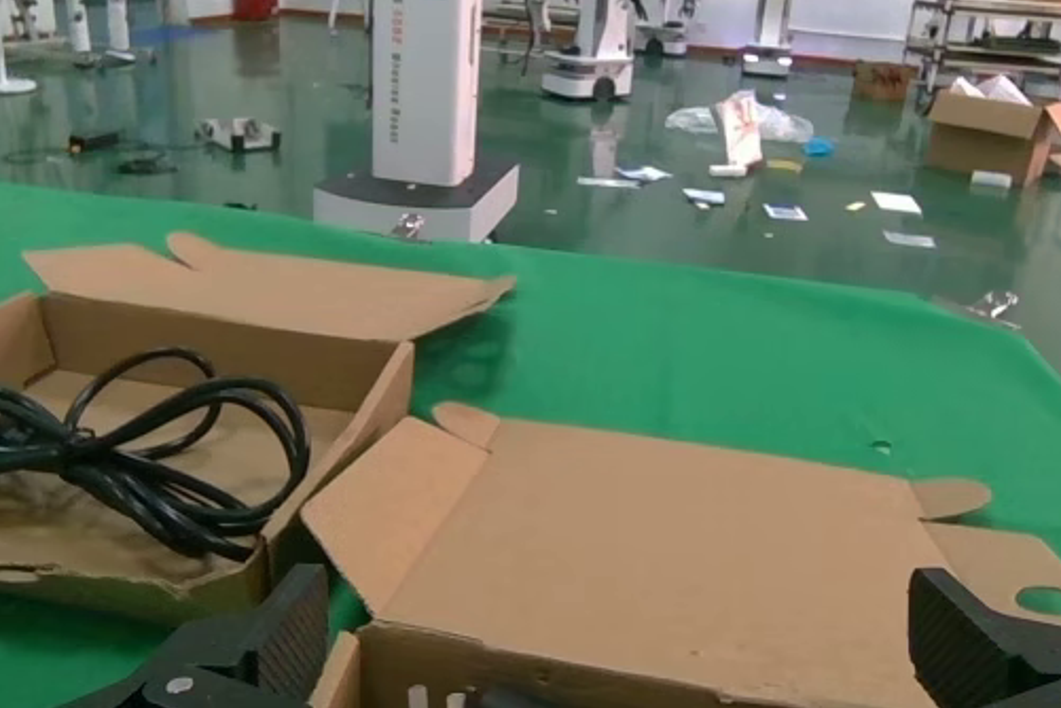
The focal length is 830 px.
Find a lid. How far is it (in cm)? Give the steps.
Position in the image: (284, 291)
Edges: (26, 252), (471, 314)
Size in pixels = √((471 − 26)² + (314 − 252)²) = 449 px
True size ≈ 30.6 cm
Distance from the camera = focal length × true size ÷ size in pixels = 830 × 30.6 ÷ 449 = 56.6 cm
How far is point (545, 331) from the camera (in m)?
0.63
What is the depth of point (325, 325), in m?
0.52
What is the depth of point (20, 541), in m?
0.38
